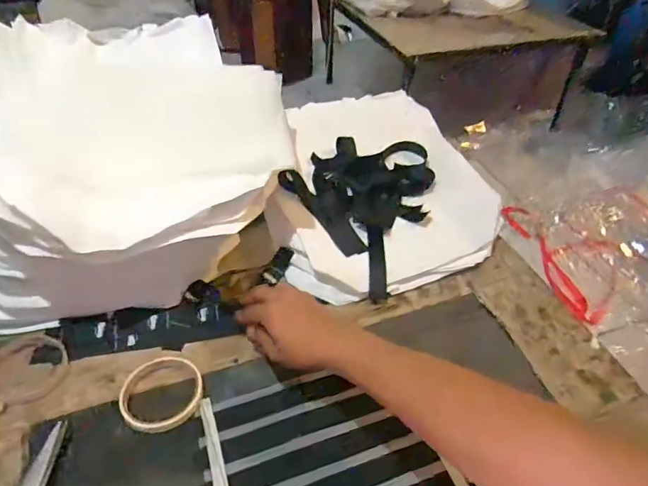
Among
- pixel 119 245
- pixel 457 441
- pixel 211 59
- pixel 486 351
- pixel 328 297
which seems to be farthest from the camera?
pixel 211 59

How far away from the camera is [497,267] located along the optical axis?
66.9 centimetres

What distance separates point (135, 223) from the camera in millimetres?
550

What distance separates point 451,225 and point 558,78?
120.5cm

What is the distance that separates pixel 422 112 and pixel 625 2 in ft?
5.079

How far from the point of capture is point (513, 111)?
1.611 metres

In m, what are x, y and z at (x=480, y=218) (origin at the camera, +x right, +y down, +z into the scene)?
(0.244, -0.038, 0.702)

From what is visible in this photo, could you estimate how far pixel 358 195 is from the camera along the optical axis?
2.484ft

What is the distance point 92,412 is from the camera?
505 mm

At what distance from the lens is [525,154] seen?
1.465 meters

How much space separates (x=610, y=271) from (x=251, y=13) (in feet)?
5.192

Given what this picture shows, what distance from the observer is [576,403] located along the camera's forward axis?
0.521 metres

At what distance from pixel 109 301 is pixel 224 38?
1719 mm

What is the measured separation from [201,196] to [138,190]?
0.076 m

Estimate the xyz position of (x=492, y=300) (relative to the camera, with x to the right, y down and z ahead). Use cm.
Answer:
(23.3, 7.9, 63.0)

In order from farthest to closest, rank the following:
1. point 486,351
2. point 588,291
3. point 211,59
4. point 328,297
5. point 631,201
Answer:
point 631,201, point 588,291, point 211,59, point 328,297, point 486,351

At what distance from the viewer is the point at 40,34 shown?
0.740 m

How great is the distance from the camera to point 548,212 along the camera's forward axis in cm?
123.8

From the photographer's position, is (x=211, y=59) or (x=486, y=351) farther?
(x=211, y=59)

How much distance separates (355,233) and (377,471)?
0.338m

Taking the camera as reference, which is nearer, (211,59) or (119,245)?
(119,245)

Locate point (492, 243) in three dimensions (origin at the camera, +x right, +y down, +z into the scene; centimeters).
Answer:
(25.2, 0.0, 67.7)

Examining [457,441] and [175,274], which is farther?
[175,274]
